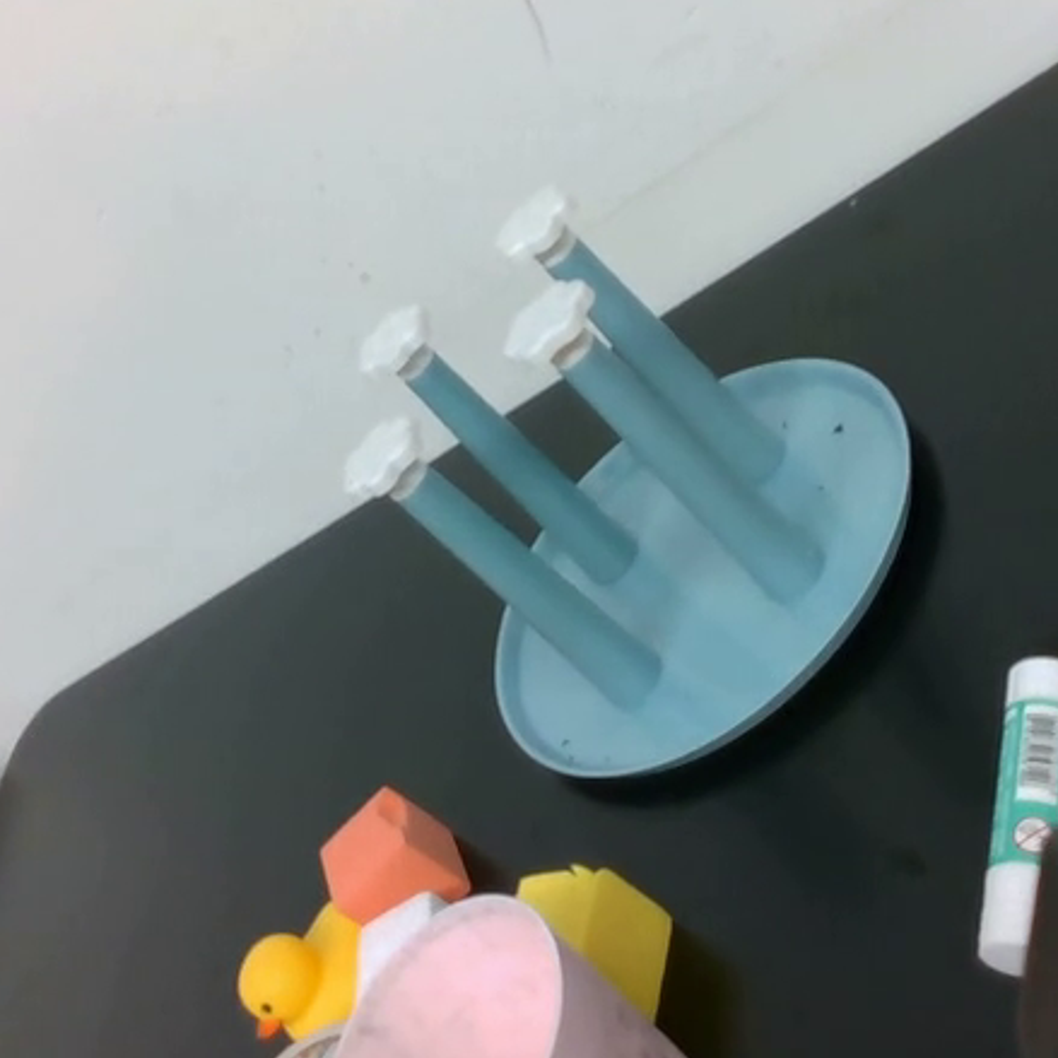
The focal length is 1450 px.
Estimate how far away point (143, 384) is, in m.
0.71
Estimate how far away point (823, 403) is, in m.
0.51
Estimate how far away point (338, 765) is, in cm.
58.7
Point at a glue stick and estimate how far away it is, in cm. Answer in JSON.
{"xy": [1032, 808], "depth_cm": 33.8}
